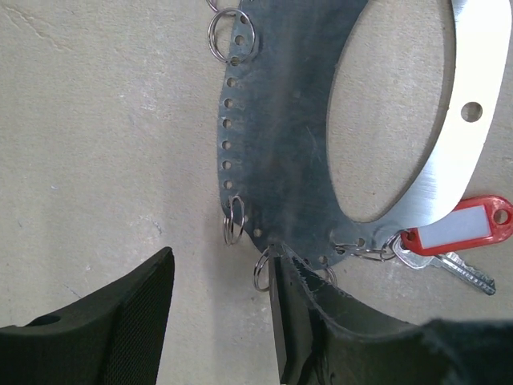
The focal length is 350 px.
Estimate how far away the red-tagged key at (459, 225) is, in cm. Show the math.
Real size ≈ 1.9 cm
Opposite edges: (456, 207), (464, 248)
Size in pixels = √((464 − 456)² + (248 − 207)²) = 42 px
Depth = focal length × real size ÷ size in pixels = 350 × 1.9 ÷ 42 = 15.8 cm
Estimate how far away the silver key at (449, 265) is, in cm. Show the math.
Real size ≈ 5.2 cm
Opposite edges: (391, 246), (494, 281)
Size in pixels = √((494 − 391)² + (281 − 246)²) = 109 px
Depth = focal length × real size ÷ size in pixels = 350 × 5.2 ÷ 109 = 16.7 cm
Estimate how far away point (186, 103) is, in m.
0.167
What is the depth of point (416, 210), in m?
0.162
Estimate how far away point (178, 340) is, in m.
0.185
